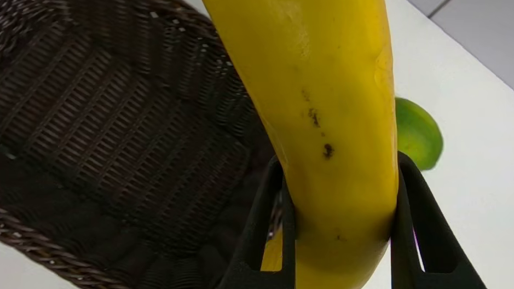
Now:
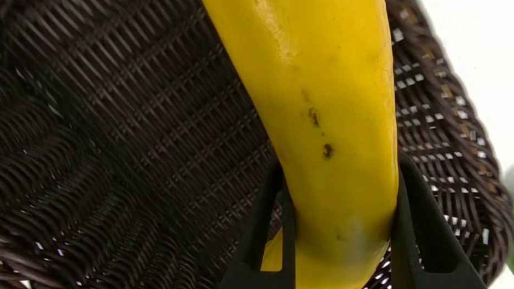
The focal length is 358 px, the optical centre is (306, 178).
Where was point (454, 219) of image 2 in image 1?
hidden
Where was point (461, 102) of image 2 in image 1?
hidden
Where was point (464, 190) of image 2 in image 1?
hidden
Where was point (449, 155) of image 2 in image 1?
hidden
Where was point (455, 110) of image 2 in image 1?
hidden
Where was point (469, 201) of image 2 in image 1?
hidden
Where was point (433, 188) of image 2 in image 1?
hidden
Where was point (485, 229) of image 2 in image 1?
hidden
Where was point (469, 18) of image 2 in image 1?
hidden
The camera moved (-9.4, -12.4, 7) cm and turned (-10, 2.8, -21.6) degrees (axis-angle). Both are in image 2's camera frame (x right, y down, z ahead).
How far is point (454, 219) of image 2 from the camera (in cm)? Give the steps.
Match in image 1: hidden, so can't triangulate
Depth by eye ≈ 22.2 cm
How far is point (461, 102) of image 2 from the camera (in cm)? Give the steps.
Match in image 1: hidden, so can't triangulate
Depth by eye ≈ 18.4 cm
